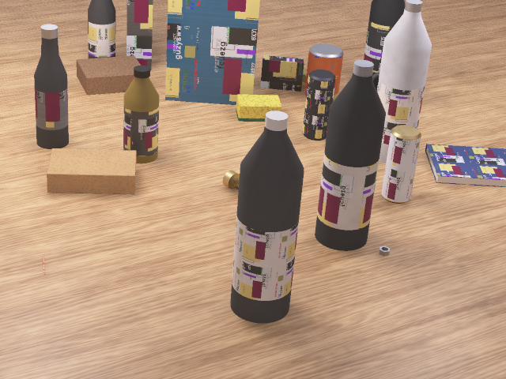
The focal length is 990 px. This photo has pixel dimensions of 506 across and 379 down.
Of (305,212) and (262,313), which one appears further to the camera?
(305,212)

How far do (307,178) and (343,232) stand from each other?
25.2cm

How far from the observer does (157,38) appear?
2418mm

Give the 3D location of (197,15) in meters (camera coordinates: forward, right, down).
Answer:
(2.008, -0.113, -0.352)

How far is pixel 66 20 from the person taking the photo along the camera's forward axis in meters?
2.479

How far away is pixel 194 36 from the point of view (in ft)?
6.660

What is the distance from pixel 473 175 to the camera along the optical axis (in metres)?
1.860

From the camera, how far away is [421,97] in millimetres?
1868

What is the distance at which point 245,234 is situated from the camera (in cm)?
137.8

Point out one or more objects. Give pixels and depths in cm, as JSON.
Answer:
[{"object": "bottle", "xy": [266, 225], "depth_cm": 135.7}]

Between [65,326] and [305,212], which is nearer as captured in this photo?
[65,326]

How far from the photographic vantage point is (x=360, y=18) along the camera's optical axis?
2653mm

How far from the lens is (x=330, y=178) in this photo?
5.174 feet

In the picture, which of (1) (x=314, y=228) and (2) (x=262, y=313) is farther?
(1) (x=314, y=228)

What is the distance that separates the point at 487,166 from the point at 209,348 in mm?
775

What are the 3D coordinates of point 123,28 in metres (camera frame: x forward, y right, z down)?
(2.458, -0.320, -0.398)

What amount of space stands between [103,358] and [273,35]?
1.331m

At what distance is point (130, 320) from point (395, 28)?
0.761 metres
